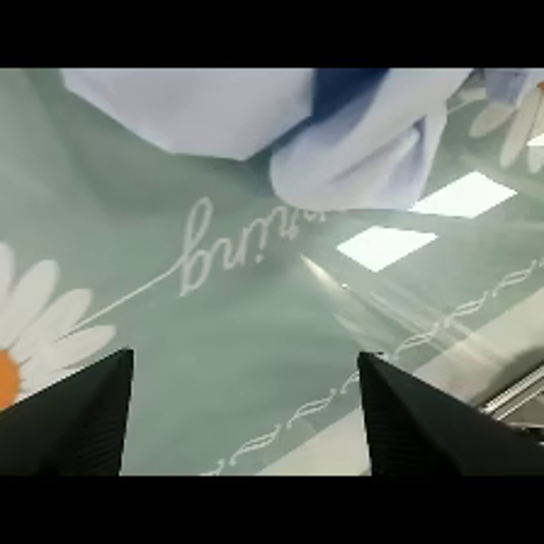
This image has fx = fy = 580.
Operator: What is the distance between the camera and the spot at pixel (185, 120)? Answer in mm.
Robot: The distance from the camera to the spot at pixel (185, 120) is 232 millimeters.
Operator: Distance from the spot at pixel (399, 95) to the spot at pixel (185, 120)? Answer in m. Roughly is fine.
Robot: The spot at pixel (185, 120) and the spot at pixel (399, 95) are 0.10 meters apart.
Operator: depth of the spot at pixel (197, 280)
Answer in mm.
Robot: The range from the camera to the spot at pixel (197, 280) is 259 millimeters.
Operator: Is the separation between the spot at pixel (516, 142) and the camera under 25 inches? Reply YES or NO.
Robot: YES
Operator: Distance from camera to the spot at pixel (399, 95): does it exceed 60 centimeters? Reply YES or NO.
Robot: NO
